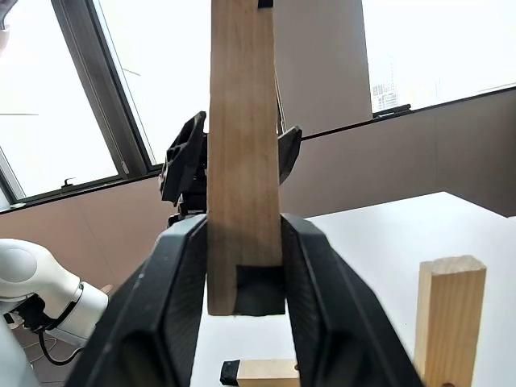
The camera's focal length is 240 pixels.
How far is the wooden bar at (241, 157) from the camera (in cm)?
10.1
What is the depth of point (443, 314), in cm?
17.1
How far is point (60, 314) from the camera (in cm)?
33.2
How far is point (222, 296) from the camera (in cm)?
9.5
